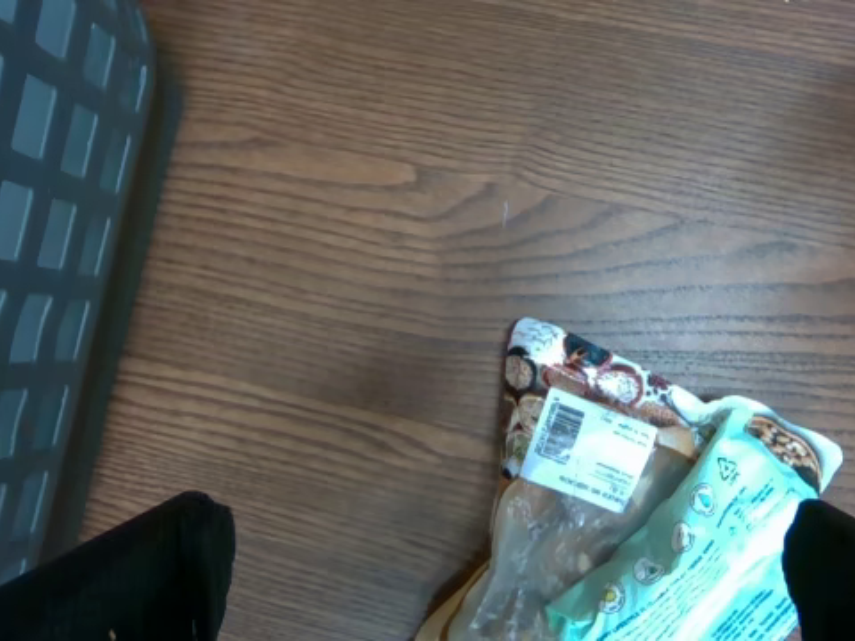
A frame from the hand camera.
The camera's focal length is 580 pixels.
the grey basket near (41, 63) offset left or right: 0.152 m to the left.
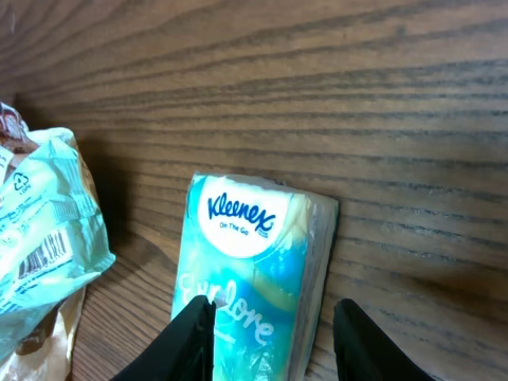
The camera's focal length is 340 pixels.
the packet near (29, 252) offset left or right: 0.117 m to the left.
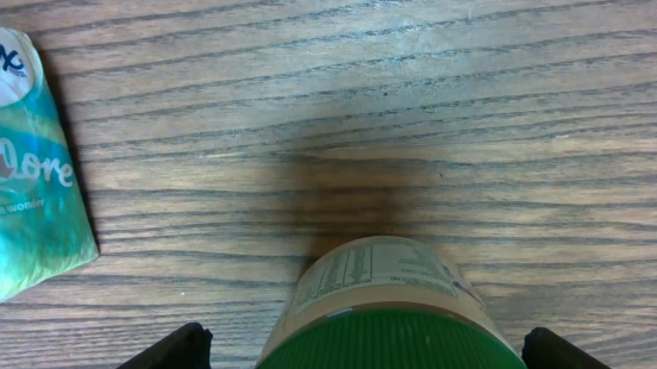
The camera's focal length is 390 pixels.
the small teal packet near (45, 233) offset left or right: 0.098 m to the left.
